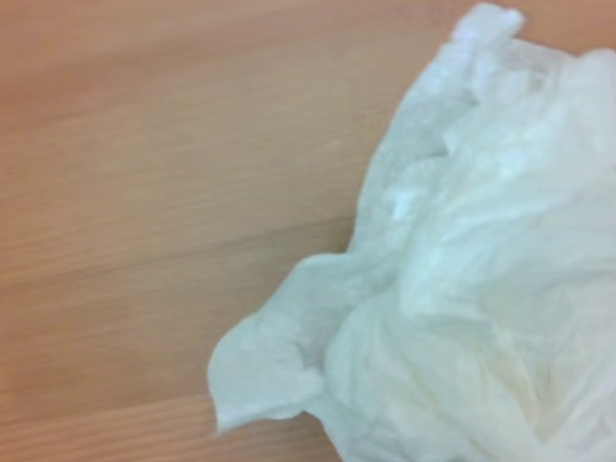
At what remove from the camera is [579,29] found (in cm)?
15.7

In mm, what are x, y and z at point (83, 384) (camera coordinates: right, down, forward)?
(-54, 37, 181)

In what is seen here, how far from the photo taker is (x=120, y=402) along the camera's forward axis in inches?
7.08

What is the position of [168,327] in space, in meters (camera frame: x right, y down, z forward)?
(-0.033, 0.023, 0.178)

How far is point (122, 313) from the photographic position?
0.586 feet

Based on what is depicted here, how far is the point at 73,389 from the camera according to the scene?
182mm

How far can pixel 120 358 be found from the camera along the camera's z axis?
179mm

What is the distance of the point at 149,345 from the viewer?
0.585 feet

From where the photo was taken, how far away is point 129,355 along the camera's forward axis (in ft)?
0.59

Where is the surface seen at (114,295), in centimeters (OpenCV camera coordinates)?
(-4.6, 1.5, 17.9)

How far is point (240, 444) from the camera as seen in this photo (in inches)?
6.89

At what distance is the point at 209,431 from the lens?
17.6 centimetres
